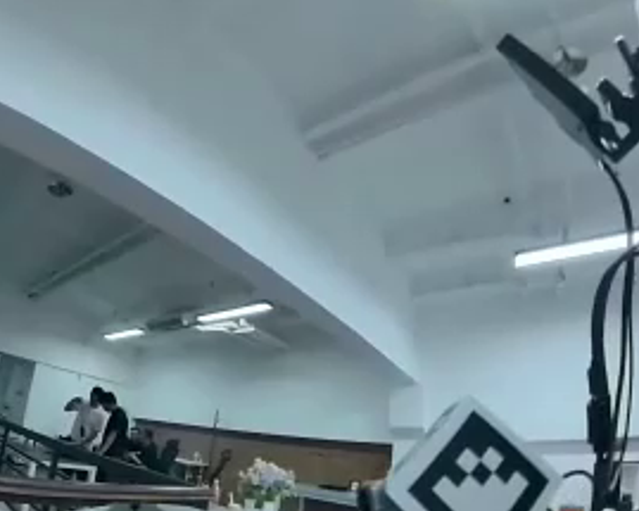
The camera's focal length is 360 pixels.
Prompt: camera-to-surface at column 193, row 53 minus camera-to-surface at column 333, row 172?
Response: -1.36 meters

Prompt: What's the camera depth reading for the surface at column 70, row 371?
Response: 4.66 meters

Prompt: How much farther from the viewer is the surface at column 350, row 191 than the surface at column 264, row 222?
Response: 1.56 meters

